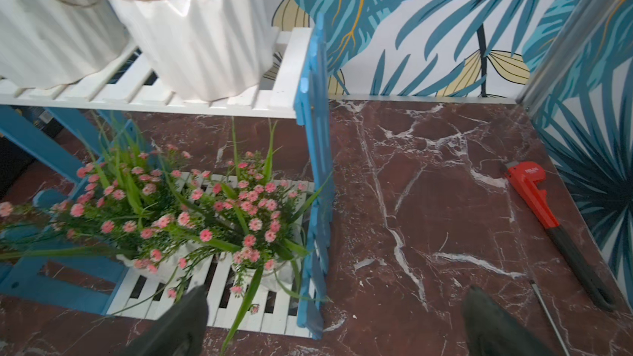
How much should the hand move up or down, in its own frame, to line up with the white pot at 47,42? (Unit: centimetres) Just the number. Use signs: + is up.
7.3
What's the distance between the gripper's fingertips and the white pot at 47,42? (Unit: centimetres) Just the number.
25.1
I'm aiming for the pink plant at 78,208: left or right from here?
left
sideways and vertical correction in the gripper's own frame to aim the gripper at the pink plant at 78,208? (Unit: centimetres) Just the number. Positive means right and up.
(-23.5, -5.8)
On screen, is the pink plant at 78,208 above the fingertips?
Yes
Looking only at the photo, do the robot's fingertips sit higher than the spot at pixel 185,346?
Yes
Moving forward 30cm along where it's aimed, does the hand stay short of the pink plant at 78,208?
No
